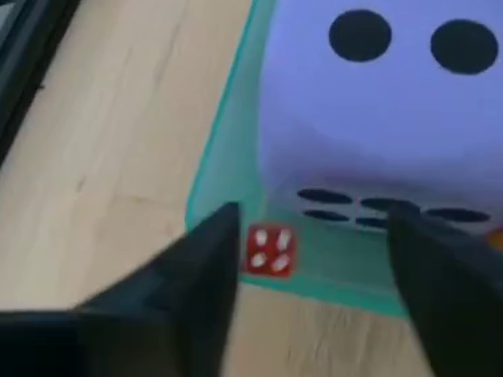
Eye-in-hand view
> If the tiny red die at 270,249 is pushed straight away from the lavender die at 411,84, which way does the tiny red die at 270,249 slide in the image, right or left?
left
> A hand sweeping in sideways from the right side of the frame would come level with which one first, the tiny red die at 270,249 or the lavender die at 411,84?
the lavender die
